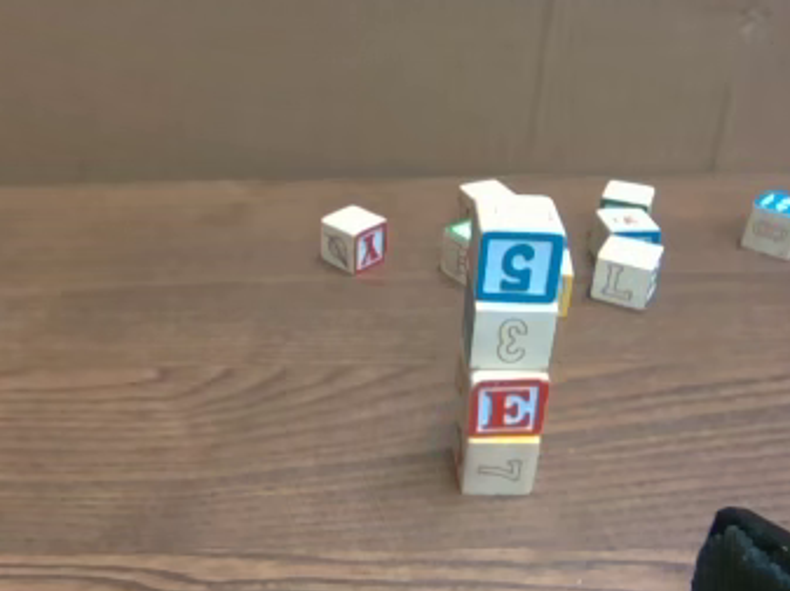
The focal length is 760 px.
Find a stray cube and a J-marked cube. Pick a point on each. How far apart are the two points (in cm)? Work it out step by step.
Stray cube: pixel (627, 268), depth ≈ 42.8 cm
J-marked cube: pixel (350, 228), depth ≈ 47.2 cm
Gap across the image ≈ 15.5 cm
Depth gap = 47.2 - 42.8 = 4.4 cm
Distance = √(gap across the image² + depth gap²) = √(15.5² + 4.4²) = 16.1 cm
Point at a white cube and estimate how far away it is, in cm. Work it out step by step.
Position in the image: (784, 212)
Opposite edges: (770, 253), (789, 195)
Size in pixels = √((789 - 770)² + (253 - 195)²) = 61 px
Physical size ≈ 3.8 cm
Distance = focal length × physical size / size in pixels = 760 × 3.8 / 61 = 47.3 cm
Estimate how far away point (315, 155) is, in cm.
62.7
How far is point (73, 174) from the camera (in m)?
0.649
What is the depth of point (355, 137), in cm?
61.6
